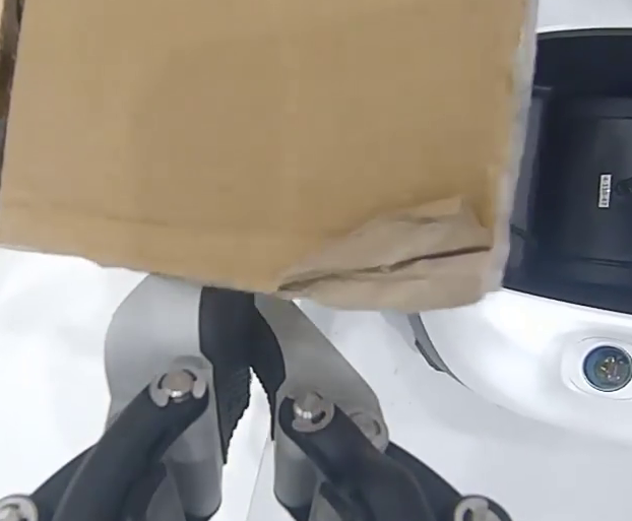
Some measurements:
- Which is farther from the spot the photo was taken from, the spot at pixel (292,455) or the spot at pixel (546,428)?
[A] the spot at pixel (292,455)
[B] the spot at pixel (546,428)
- B
- Which is farther from the spot the photo was taken from, the spot at pixel (276,374) or the spot at pixel (629,500)?
[A] the spot at pixel (276,374)
[B] the spot at pixel (629,500)
- B
- Which is farther from the spot the photo was taken from, the spot at pixel (158,296) or the spot at pixel (196,425)?
[A] the spot at pixel (196,425)
[B] the spot at pixel (158,296)
- B
- Does the gap between the lens and the spot at pixel (372,484) exceed 10cm?
[A] No
[B] Yes
- A
